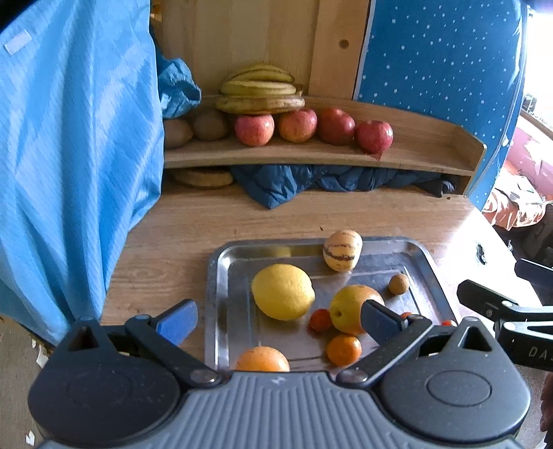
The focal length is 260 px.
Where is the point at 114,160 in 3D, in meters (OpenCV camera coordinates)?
(-0.209, -0.099, 0.267)

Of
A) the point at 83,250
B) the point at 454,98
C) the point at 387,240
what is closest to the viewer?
the point at 83,250

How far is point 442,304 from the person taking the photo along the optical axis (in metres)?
0.27

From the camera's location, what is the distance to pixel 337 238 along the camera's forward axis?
28.8cm

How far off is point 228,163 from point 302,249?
0.17 metres

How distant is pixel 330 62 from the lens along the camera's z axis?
36.5 cm

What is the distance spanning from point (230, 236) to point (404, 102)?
0.43 meters

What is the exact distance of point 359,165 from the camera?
42.0cm

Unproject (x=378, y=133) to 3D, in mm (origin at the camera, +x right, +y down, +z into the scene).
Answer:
(165, -172, 375)

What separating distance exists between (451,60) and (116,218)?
64.8 cm

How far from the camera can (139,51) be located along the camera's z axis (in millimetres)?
254

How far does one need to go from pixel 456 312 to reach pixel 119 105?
513 millimetres

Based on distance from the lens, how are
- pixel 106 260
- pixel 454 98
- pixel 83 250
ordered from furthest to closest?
pixel 454 98 > pixel 106 260 > pixel 83 250

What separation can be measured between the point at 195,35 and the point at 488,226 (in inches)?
26.30

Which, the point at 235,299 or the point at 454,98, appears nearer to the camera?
the point at 235,299

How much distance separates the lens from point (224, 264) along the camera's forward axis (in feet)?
0.98

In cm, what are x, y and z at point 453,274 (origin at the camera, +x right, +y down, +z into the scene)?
(26.3, 5.4, 31.8)

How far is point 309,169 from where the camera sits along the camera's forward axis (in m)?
0.40

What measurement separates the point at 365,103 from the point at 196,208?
362 millimetres

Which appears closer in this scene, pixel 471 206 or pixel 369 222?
pixel 369 222

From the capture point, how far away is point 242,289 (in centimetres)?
28.2

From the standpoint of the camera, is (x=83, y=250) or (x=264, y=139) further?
(x=264, y=139)

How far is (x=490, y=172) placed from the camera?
49.1 centimetres
